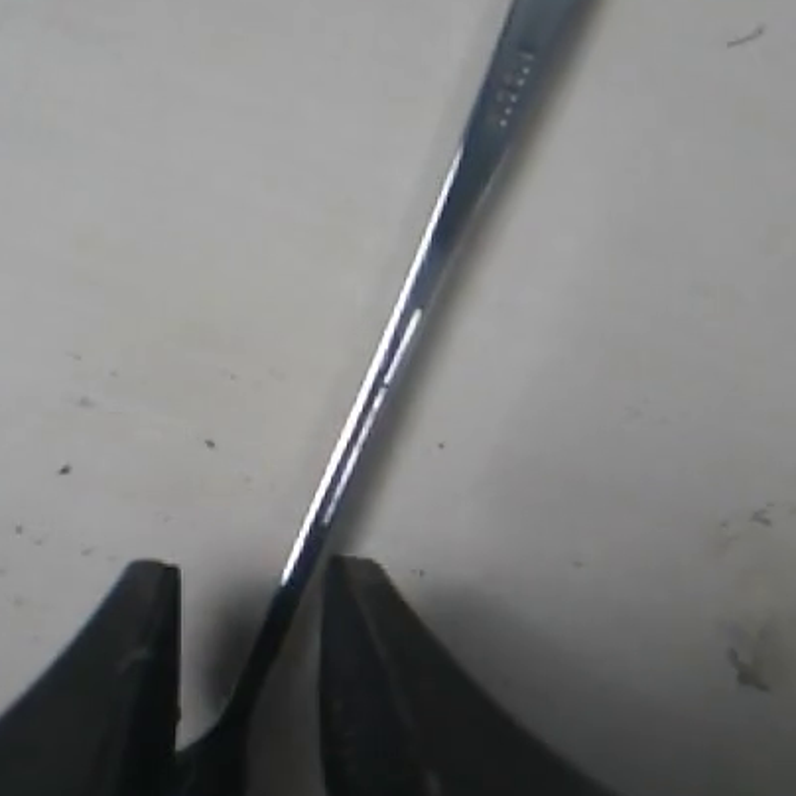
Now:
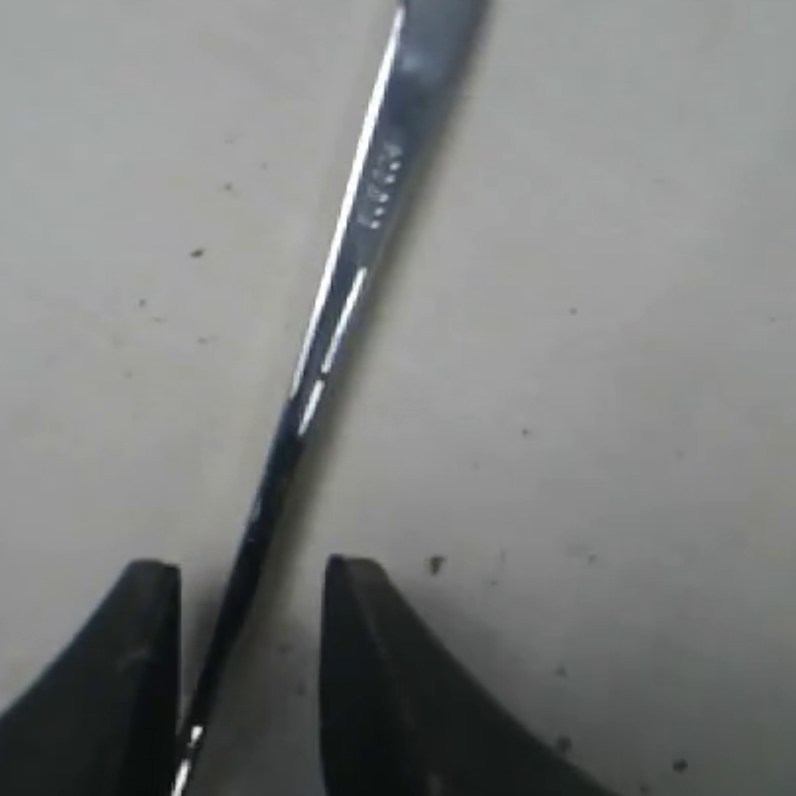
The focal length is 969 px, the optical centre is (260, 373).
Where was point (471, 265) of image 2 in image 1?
[324, 419]
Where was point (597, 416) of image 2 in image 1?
[482, 540]
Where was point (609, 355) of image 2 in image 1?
[479, 478]
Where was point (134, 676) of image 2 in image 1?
on the gripper
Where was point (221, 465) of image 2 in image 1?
hidden
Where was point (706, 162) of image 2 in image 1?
[529, 277]
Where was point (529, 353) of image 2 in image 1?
[399, 492]
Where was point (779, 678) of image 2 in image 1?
[730, 768]
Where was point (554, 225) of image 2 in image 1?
[396, 366]
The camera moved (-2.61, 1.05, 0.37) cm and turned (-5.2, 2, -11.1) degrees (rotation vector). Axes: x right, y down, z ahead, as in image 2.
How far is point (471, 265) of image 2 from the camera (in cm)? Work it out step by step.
Same point in image 1: (324, 419)
Lens distortion: small
Corrected for the turn = (324, 419) rotated by (5.2, -2, 11.1) degrees = (289, 340)
Shift in x = 289 − 471 = -182 px
Pixels from centre = 289 − 260 = 29 px
Depth = (focal length × move right − pixels from centre × move ahead) / shift = (969 × (-2.61) − 29 × 0.37) / (-182) = (-2529.09 − 10.73) / (-182) = -2539.82 / (-182) = 14.0 cm
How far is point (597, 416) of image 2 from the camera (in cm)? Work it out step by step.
Same point in image 1: (482, 540)
Lens distortion: small
Corrected for the turn = (482, 540) rotated by (5.2, -2, 11.1) degrees = (417, 486)
Shift in x = 417 − 597 = -180 px
Pixels from centre = 417 − 260 = 157 px
Depth = (focal length × move right − pixels from centre × move ahead) / shift = (969 × (-2.61) − 157 × 0.37) / (-180) = (-2529.09 − 58.09) / (-180) = -2587.18 / (-180) = 14.4 cm
